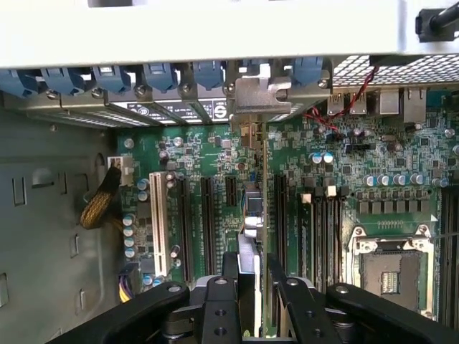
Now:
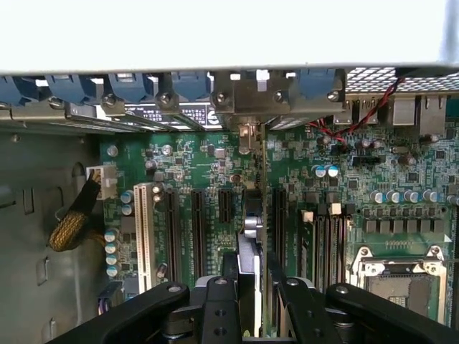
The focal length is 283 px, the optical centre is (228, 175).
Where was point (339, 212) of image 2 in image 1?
[334, 194]
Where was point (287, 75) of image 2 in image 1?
[285, 68]
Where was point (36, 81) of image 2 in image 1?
[83, 75]
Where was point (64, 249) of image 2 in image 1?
[92, 226]
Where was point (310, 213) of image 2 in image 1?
[309, 195]
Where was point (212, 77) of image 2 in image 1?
[224, 70]
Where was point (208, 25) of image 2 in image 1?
[227, 27]
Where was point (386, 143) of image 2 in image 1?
[376, 132]
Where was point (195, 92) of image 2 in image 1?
[211, 81]
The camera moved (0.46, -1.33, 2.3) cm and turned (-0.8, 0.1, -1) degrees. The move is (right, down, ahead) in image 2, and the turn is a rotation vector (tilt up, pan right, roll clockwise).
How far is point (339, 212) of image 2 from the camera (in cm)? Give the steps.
Same point in image 1: (334, 194)
Lens distortion: small
Corrected for the turn = (334, 194) rotated by (0.8, -0.1, 1) degrees = (333, 192)
Shift in y = 192 − 212 = -20 px
Pixels from centre = 192 − 175 = 17 px
Depth = (focal length × move down − pixels from centre × move ahead) ÷ shift = (283 × (-1.33) − 17 × 2.3) ÷ (-20) = (-376.39 − 39.1) ÷ (-20) = -415.49 ÷ (-20) = 20.8 cm
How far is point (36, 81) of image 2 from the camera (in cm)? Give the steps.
Same point in image 1: (83, 75)
Lens distortion: small
Corrected for the turn = (83, 75) rotated by (0.8, -0.1, 1) degrees = (83, 68)
Shift in x = 83 − 36 = 47 px
Pixels from centre = 83 − 228 = -145 px
Depth = (focal length × move right − pixels from centre × move ahead) ÷ shift = (283 × 0.46 − (-145) × 2.3) ÷ 47 = (130.18 − (-333.5)) ÷ 47 = 463.68 ÷ 47 = 9.9 cm
